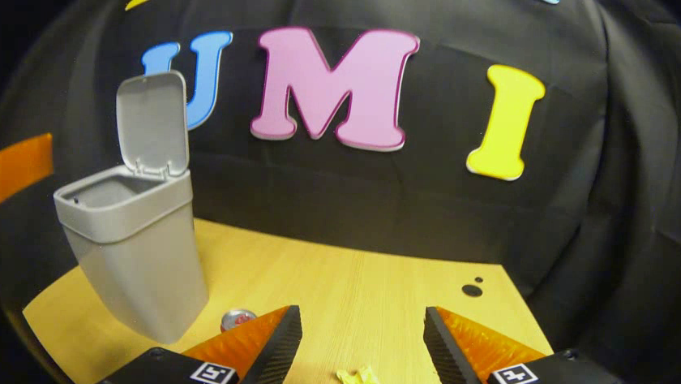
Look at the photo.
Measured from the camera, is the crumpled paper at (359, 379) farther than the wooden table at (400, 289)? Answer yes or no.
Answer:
No.
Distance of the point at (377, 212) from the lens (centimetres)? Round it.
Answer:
66 centimetres.
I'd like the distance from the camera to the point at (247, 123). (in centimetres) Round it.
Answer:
59 centimetres.
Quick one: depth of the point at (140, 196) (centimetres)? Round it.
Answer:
26 centimetres.
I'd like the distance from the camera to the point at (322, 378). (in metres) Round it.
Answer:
0.30 metres.
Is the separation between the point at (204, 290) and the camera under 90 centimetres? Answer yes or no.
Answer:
Yes.
